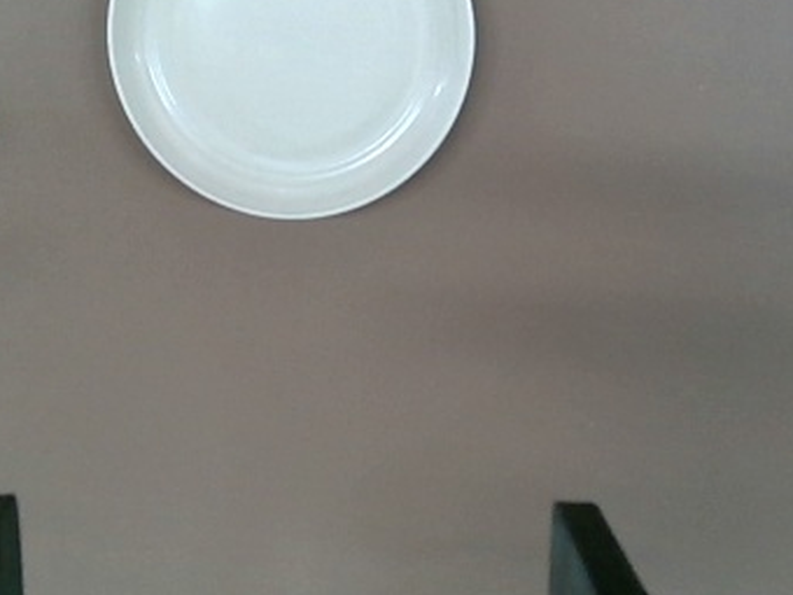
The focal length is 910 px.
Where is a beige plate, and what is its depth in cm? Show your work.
Position in the image: (292, 33)
Edges: (108, 36), (476, 36)
Size in pixels = 476 - 108 = 368 px
Actual size ~ 19.9 cm
Depth = focal length * actual size / size in pixels = 910 * 19.9 / 368 = 49.2 cm
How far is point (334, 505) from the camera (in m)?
0.588
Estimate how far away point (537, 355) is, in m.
0.563
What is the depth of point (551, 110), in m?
0.524
